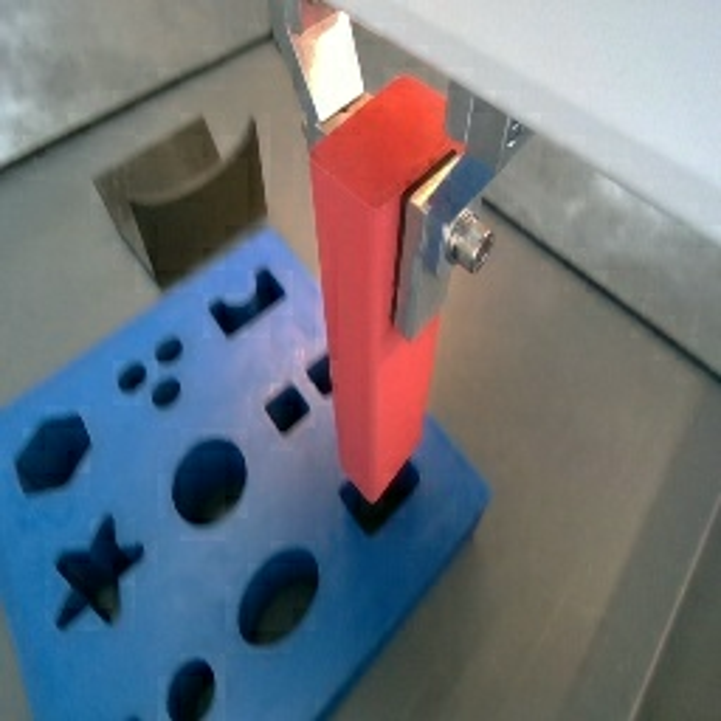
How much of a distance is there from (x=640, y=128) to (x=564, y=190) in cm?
39.0

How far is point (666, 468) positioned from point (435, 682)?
206 millimetres

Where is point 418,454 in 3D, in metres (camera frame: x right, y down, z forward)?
(0.039, 0.041, 0.262)

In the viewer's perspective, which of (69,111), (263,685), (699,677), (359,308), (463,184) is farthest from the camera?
(69,111)

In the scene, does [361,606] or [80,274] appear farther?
[80,274]

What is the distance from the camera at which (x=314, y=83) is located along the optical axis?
0.410ft

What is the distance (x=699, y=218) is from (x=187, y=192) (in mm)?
363

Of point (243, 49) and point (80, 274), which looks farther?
point (243, 49)

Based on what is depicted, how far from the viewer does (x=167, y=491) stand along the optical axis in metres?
0.249

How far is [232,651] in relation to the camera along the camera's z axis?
0.211m

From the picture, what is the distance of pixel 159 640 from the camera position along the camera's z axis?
0.213 metres

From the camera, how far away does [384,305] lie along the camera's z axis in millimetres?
139

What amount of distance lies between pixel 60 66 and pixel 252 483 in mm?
452

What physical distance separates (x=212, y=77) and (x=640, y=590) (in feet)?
1.961

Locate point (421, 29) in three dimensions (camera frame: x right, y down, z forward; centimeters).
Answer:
(1.2, -4.5, 7.8)

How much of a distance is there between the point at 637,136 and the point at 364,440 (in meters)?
0.142

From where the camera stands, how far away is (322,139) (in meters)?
0.131

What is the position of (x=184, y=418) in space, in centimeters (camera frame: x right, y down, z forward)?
(-10.3, 2.5, 27.1)

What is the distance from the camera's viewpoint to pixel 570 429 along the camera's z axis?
329mm

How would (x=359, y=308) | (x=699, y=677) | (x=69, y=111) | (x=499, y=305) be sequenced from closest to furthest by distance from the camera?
(x=359, y=308) → (x=699, y=677) → (x=499, y=305) → (x=69, y=111)

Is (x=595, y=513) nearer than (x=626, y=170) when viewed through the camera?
No

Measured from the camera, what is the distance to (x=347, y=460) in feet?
0.724

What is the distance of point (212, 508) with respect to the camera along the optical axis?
11.40 inches
